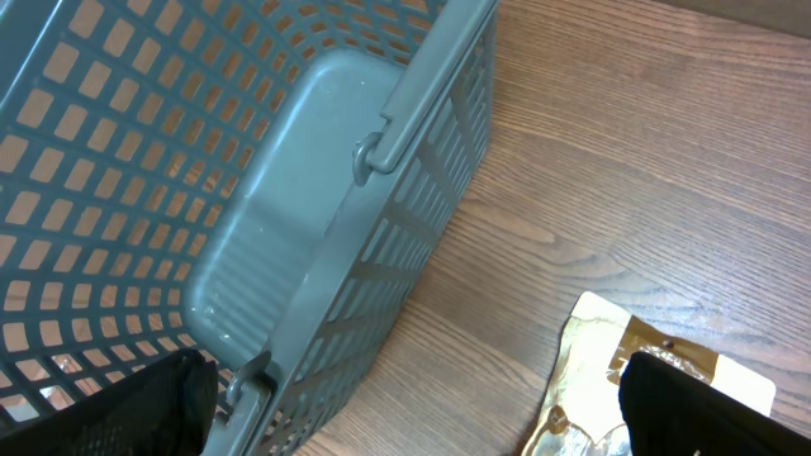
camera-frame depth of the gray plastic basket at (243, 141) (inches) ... 17.2
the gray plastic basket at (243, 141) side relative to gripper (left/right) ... left
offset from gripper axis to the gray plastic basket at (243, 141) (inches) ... left 6.9 / down 1.4
